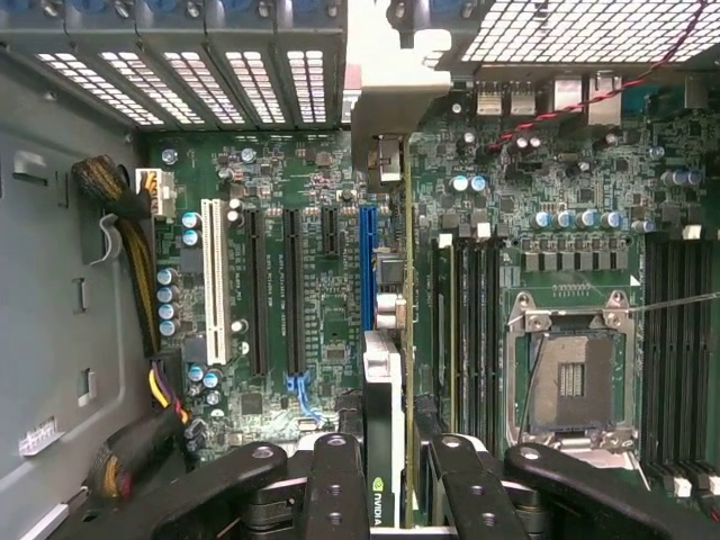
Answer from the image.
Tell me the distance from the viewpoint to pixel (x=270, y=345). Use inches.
around 10 inches

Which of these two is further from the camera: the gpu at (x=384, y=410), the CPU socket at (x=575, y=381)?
the CPU socket

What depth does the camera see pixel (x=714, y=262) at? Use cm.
around 25 centimetres

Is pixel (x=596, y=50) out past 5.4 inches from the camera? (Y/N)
Y

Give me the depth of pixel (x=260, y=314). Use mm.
around 241 millimetres

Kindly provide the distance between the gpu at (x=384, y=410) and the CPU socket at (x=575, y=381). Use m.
around 0.17 metres

